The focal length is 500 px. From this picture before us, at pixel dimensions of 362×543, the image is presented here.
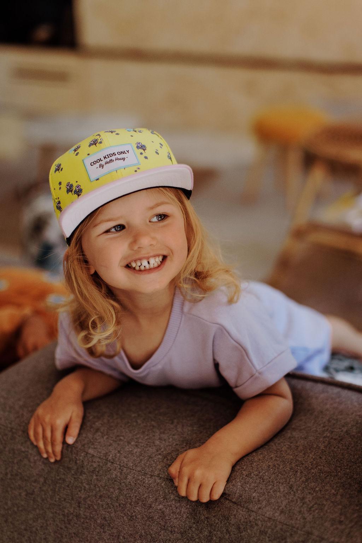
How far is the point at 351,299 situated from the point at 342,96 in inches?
94.6

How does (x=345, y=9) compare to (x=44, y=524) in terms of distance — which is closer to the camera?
(x=44, y=524)

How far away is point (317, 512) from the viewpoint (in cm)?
67

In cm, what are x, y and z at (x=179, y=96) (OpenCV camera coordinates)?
(-1, -147, 419)

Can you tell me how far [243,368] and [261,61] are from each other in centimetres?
355

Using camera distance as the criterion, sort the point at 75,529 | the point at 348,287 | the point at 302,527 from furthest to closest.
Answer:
the point at 348,287
the point at 75,529
the point at 302,527

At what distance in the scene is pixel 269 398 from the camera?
853 mm

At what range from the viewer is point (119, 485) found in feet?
2.60

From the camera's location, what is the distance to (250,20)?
3.75m

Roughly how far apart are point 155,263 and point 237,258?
5.75 ft

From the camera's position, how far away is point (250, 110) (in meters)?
4.09

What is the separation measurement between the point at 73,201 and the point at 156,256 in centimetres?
16

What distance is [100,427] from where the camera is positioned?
2.85 ft

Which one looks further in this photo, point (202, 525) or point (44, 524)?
point (44, 524)

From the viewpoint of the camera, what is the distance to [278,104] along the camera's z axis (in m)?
3.97

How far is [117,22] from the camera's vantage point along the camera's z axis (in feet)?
13.2

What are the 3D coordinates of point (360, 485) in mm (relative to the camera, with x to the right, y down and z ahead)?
(251, 300, 698)

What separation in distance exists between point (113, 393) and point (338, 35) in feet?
11.6

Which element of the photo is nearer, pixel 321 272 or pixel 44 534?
pixel 44 534

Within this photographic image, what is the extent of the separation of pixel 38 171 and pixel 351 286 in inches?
101

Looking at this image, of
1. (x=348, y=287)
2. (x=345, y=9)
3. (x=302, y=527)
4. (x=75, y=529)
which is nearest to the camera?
(x=302, y=527)

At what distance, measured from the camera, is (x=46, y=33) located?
4289 mm

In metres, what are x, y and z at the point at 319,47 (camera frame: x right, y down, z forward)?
(1.03, -1.66, 3.71)
